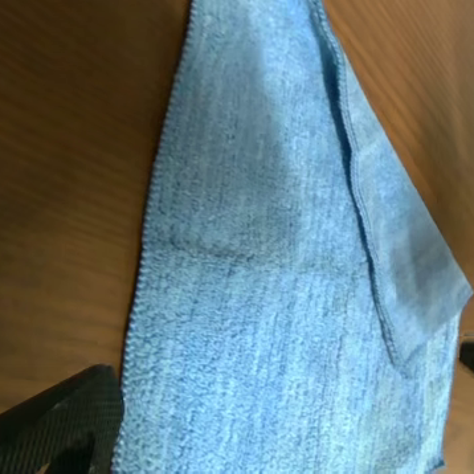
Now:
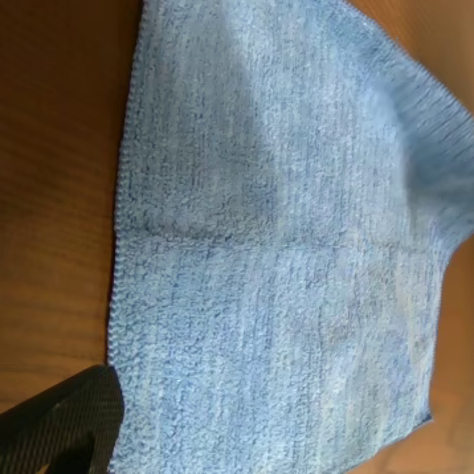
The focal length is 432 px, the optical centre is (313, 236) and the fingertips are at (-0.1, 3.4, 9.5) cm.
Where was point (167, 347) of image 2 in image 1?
[182, 364]
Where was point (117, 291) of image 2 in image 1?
[138, 303]
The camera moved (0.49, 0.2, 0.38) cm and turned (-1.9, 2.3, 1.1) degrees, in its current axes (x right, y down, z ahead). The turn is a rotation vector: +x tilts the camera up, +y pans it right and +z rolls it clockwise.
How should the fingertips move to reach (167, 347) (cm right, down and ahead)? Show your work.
In image 1: (182, 364)
Lens distortion: small
With the camera's turn undone = (182, 364) rotated by (1.9, -2.3, -1.1) degrees = (167, 353)
Shift in y = 353 - 347 = 6 px, too small to triangulate
Depth by eye ~ 18.7 cm
Right of the camera = (x - centre x) * depth / focal length = (167 - 313) * 18.7 / 432 = -6.3 cm
Down from the camera = (y - centre y) * depth / focal length = (347 - 236) * 18.7 / 432 = 4.8 cm
From the fingertips = (right, down, depth) - fingertips = (-6.3, 4.8, 18.7) - (-0.1, 3.4, 9.5) = (-6.2, 1.4, 9.2) cm
Is that point where the fingertips would close? no
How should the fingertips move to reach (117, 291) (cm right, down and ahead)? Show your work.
In image 1: (138, 303)
Lens distortion: small
With the camera's turn undone = (138, 303) rotated by (1.9, -2.3, -1.1) degrees = (120, 293)
Shift in x = 120 - 117 = 3 px, too small to triangulate
Depth by eye ~ 16.8 cm
Right of the camera = (x - centre x) * depth / focal length = (117 - 313) * 16.8 / 432 = -7.6 cm
Down from the camera = (y - centre y) * depth / focal length = (291 - 236) * 16.8 / 432 = 2.1 cm
From the fingertips = (right, down, depth) - fingertips = (-7.6, 2.1, 16.8) - (-0.1, 3.4, 9.5) = (-7.5, -1.3, 7.3) cm
Is that point where the fingertips would close? no
